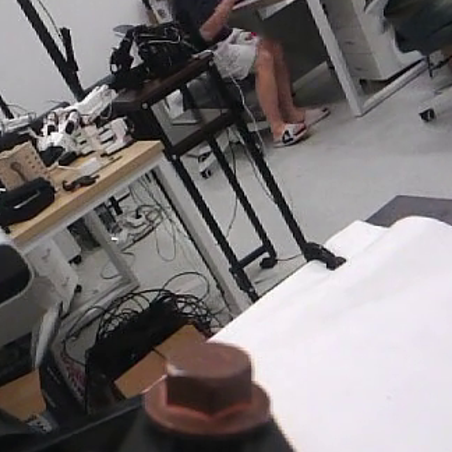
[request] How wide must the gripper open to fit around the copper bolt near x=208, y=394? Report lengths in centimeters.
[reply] Something like 1.9 cm.
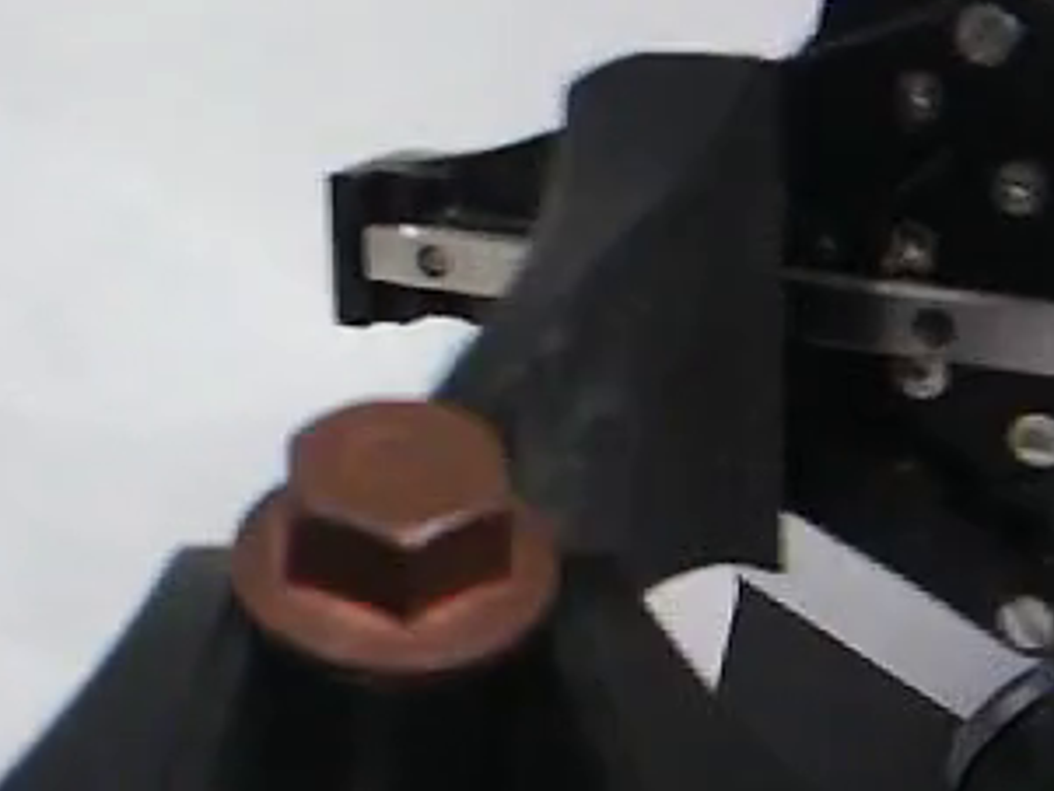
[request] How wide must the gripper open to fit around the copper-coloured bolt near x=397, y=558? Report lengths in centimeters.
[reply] Something like 1.9 cm.
